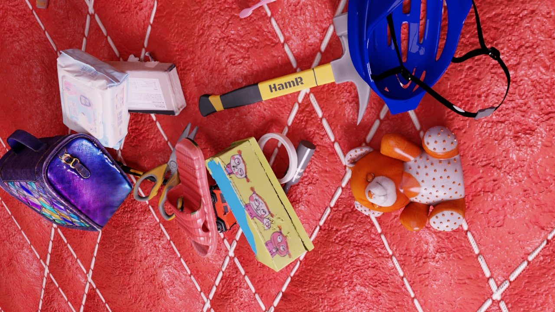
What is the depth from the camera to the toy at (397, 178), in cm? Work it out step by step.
Edge pixels: (350, 178), (464, 178)
Real size across the line of sight ≈ 17.6 cm
Size in pixels = 464 - 350 = 114 px
Focal length ≈ 400 px
Depth = focal length · real size / size in pixels = 400 · 17.6 / 114 = 61.8 cm
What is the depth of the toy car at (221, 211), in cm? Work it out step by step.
Edge pixels: (215, 184), (224, 231)
Real size across the line of sight ≈ 9.4 cm
Size in pixels = √((224 - 215)² + (231 - 184)²) = 48 px
Depth = focal length · real size / size in pixels = 400 · 9.4 / 48 = 78.3 cm
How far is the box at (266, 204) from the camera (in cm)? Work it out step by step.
Edge pixels: (228, 147), (292, 262)
Real size across the line of sight ≈ 23.2 cm
Size in pixels = √((292 - 228)² + (262 - 147)²) = 132 px
Depth = focal length · real size / size in pixels = 400 · 23.2 / 132 = 70.3 cm
